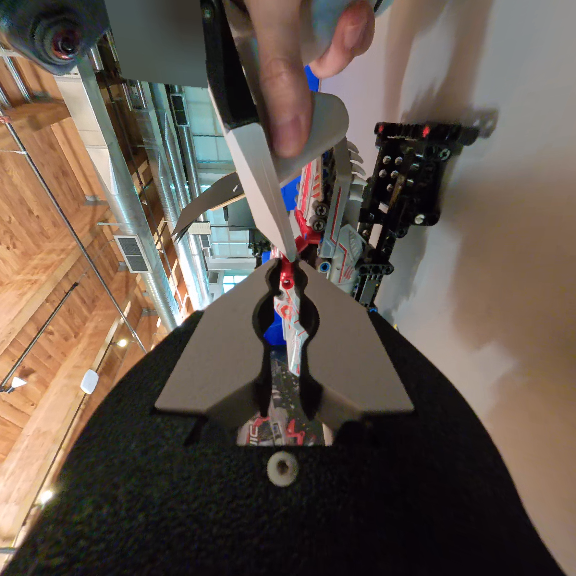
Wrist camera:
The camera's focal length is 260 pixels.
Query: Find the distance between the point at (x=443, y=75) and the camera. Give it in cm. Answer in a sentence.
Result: The depth is 14.1 centimetres.
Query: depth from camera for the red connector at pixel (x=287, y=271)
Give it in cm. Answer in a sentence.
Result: It's about 13.9 centimetres away.
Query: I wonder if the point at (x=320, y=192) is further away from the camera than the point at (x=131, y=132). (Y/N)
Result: N
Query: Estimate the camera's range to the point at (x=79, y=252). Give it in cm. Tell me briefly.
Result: About 323.4 centimetres from the camera.
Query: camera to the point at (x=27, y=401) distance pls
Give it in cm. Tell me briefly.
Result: Close to 284.1 centimetres.
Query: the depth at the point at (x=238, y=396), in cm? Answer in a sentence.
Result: I'd say 6.7 centimetres.
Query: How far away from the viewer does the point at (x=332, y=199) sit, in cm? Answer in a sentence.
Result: It's roughly 13.4 centimetres from the lens.
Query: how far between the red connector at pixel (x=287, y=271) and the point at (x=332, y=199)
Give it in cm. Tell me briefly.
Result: Close to 4.3 centimetres.
